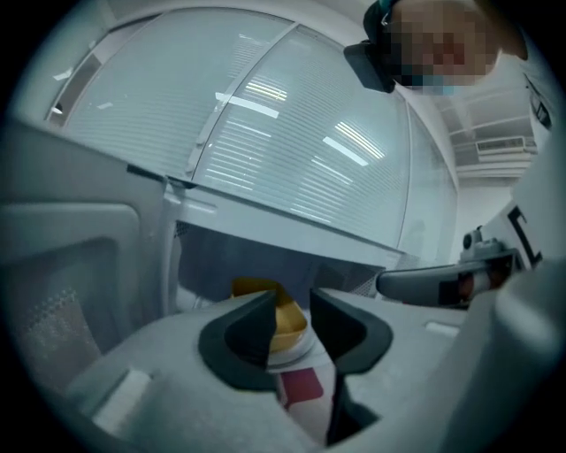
far object pixel [287, 218] vs pixel [248, 134]: pixel [248, 134]
far object pixel [227, 154] vs pixel [308, 103]: pixel [308, 103]
far object pixel [394, 165] vs pixel [335, 170]: pixel [394, 165]
pixel [370, 171] distance from lens: 59 cm
Euclidean pixel [248, 134]–pixel [370, 171]: 59 cm
